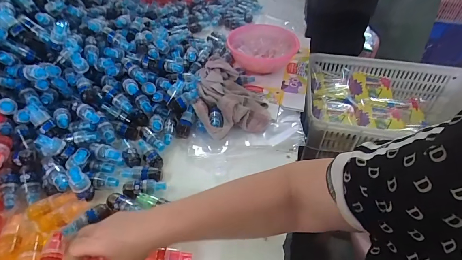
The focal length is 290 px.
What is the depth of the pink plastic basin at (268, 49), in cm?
88.5
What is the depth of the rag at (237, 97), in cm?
72.4
